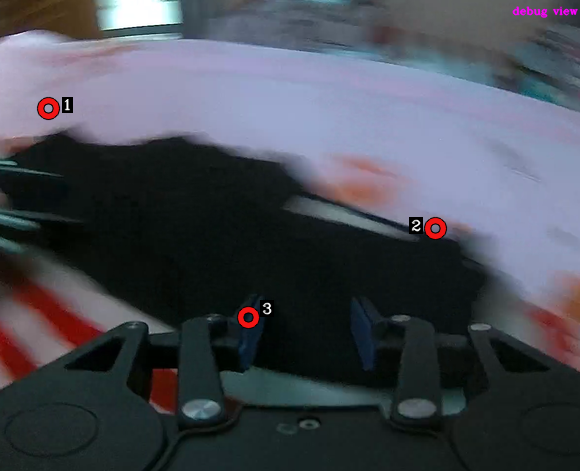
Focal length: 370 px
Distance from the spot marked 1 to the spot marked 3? 0.384m.
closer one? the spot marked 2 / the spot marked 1 The spot marked 2.
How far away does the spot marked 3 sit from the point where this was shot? 0.111m.
